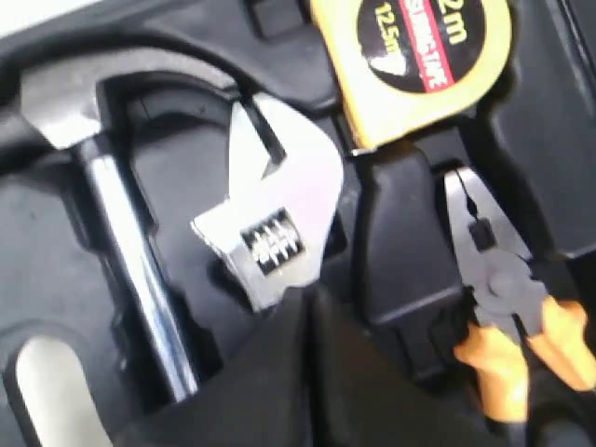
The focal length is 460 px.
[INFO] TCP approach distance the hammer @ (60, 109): 3.9 centimetres
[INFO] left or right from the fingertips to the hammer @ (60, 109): left
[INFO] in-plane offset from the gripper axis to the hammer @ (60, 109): left by 7.1 centimetres, up by 5.2 centimetres
